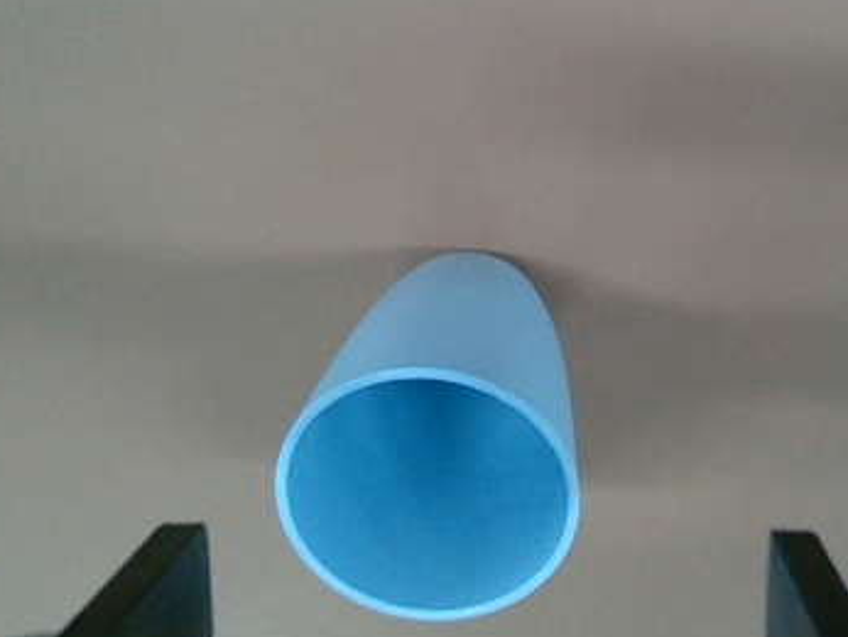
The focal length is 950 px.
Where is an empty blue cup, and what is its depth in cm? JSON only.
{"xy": [430, 461], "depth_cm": 30.9}
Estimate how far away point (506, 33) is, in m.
0.306
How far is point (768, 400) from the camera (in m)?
0.352
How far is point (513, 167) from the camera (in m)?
0.322
